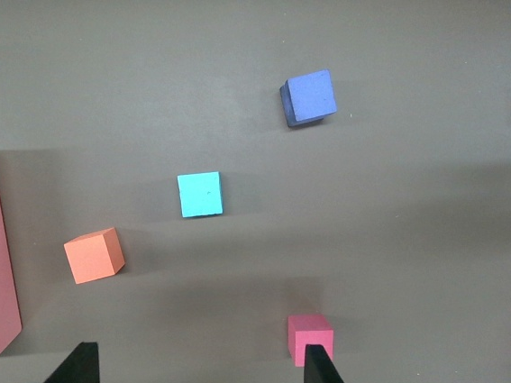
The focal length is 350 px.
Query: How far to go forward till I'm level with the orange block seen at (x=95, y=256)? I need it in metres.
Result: ~0.338 m
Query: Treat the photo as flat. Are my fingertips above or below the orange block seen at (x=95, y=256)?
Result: below
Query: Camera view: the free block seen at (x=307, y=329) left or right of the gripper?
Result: right
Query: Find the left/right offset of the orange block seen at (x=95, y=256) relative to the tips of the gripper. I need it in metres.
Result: left 0.178 m
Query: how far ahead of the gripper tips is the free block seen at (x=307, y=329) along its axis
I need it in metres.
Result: ~0.363 m
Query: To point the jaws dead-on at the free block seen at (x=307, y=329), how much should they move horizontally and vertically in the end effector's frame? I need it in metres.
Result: right 0.137 m and down 0.138 m
